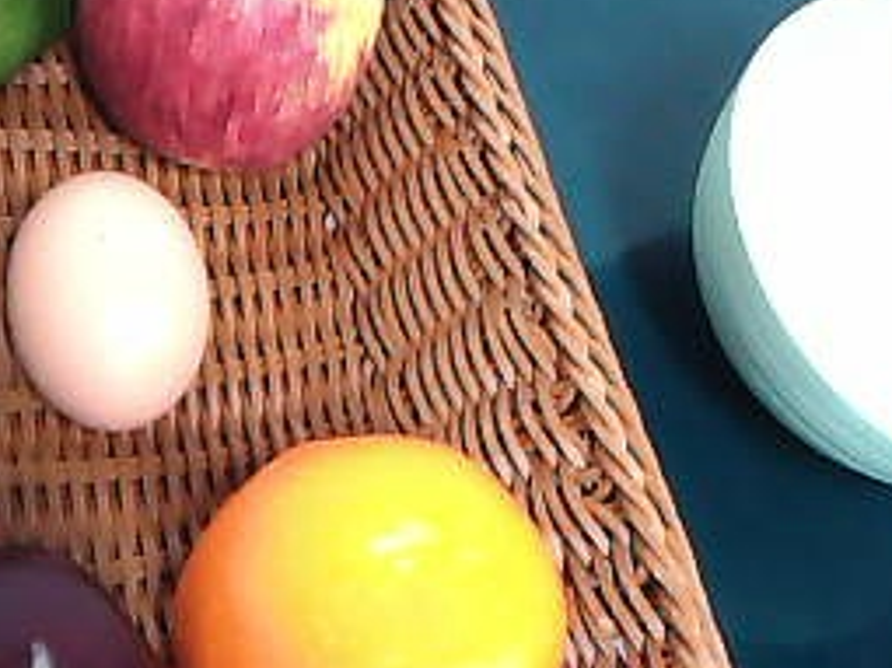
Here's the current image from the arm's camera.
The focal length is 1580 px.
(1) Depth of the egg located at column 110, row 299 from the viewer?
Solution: 33.6 centimetres.
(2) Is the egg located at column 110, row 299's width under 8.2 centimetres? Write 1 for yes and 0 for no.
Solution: 1
